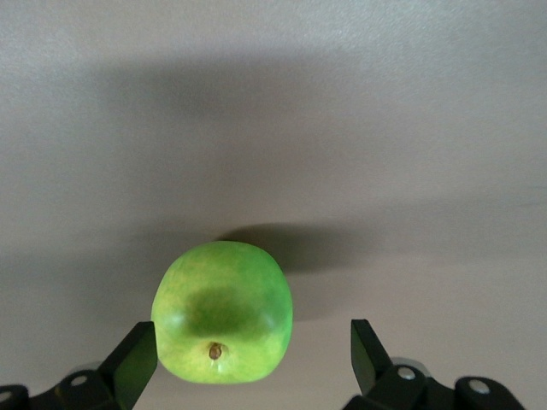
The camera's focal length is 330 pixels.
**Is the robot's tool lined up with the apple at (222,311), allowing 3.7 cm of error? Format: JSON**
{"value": true}

